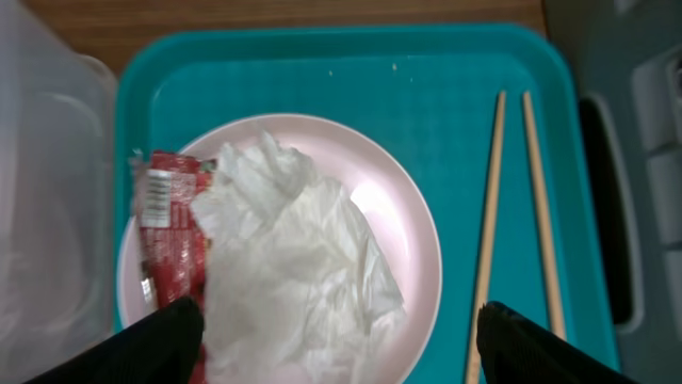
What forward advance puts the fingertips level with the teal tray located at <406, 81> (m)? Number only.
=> 0.192
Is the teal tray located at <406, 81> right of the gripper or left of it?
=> right
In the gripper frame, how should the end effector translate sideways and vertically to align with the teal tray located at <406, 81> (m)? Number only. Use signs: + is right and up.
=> [0.047, 0.034]
